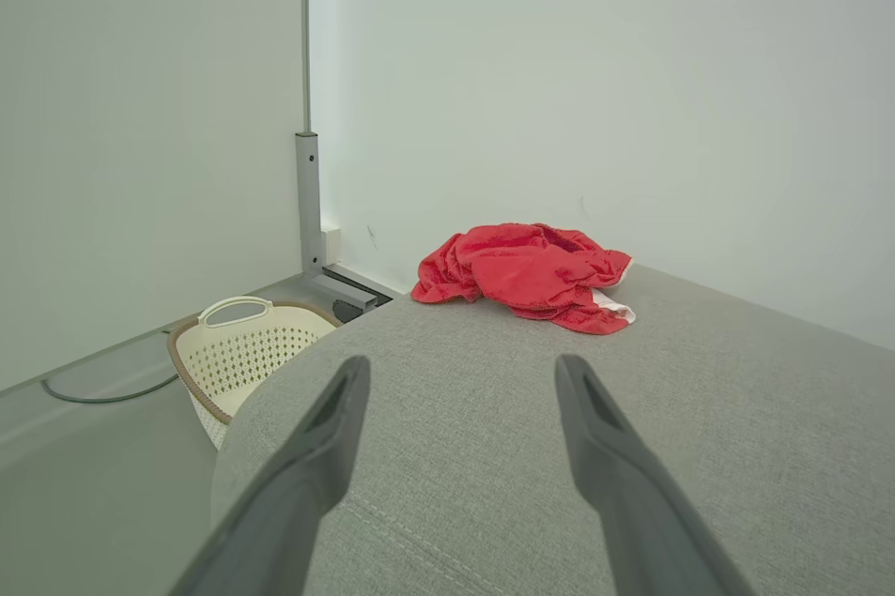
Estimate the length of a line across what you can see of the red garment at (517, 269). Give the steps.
Real size ≈ 17.4 cm
Endpoints: (432, 253), (607, 286)
Size in the image = sqrt((607 - 432)^2 + (286 - 253)^2) = 178 px
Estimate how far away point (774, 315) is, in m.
0.47
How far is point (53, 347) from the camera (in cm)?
67.9
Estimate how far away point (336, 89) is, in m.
0.93
